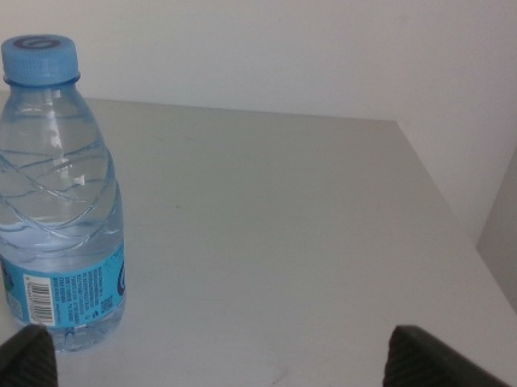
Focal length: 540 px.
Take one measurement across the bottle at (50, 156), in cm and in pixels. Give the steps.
Real size ≈ 16.3 cm
Edge pixels: (36, 35), (74, 350)
Apparent size = √((74 - 36)² + (350 - 35)²) = 317 px
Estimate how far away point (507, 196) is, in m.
0.635
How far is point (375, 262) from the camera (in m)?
0.384
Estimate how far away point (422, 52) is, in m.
0.568
